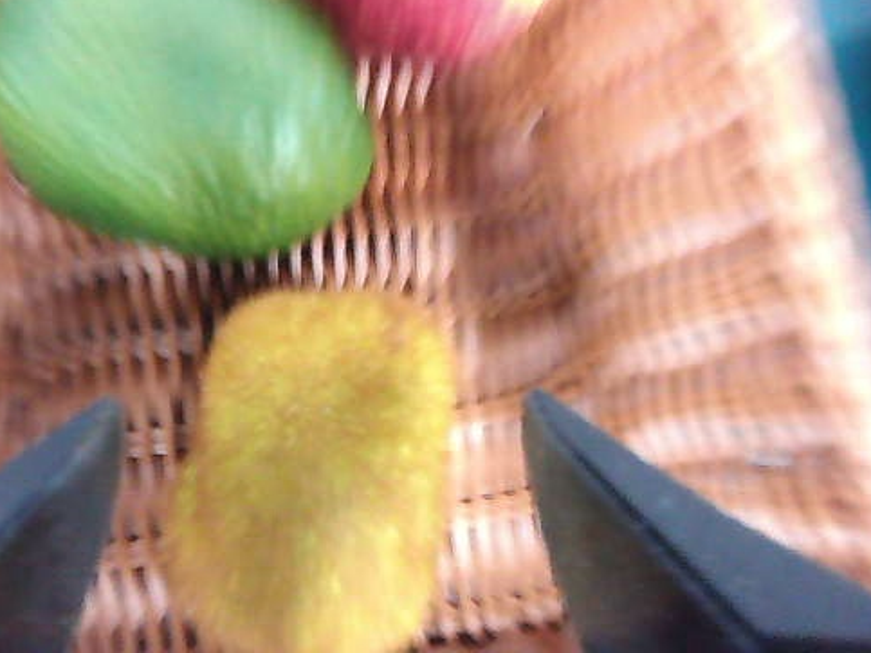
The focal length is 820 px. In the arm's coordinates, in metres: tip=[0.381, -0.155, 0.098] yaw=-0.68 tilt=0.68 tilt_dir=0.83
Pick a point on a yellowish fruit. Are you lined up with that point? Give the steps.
Yellowish fruit: pixel (309, 473)
Spot straight below the gripper: (327, 428)
Error right in the picture ~ -0.003 m
Error up in the picture ~ -0.008 m
Picture right, in the arm's axes = (cos(yaw), sin(yaw)) = (cos(-0.68), sin(-0.68)) = (0.778, -0.629)
Picture up, in the arm's axes = (-sin(yaw), cos(yaw)) = (0.629, 0.778)
Move = error right * picture right + error up * picture up = -0.003 * (0.778, -0.629) + (-0.008) * (0.629, 0.778) = (-0.007, -0.004) m
Target = tip + move = (0.381, -0.155) + (-0.007, -0.004) = (0.374, -0.159) m
Length of the move = sqrt((-0.007)**2 + (-0.004)**2) = 0.008 m
Lined up (within 0.02 m)? 0.008 < 0.02, so yes
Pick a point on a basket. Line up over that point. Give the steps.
Basket: pixel (673, 294)
Spot straight below the gripper: (327, 428)
Error right in the picture ~ 0.074 m
Error up in the picture ~ 0.029 m
Picture right, in the arm's axes = (cos(yaw), sin(yaw)) = (cos(-0.68), sin(-0.68)) = (0.778, -0.629)
Picture up, in the arm's axes = (-sin(yaw), cos(yaw)) = (0.629, 0.778)
Move = error right * picture right + error up * picture up = 0.074 * (0.778, -0.629) + 0.029 * (0.629, 0.778) = (0.076, -0.024) m
Target = tip + move = (0.381, -0.155) + (0.076, -0.024) = (0.457, -0.179) m
Length of the move = sqrt(0.076**2 + (-0.024)**2) = 0.080 m
Lined up before moving (within 0.02 m)? 0.080 >= 0.02, so no
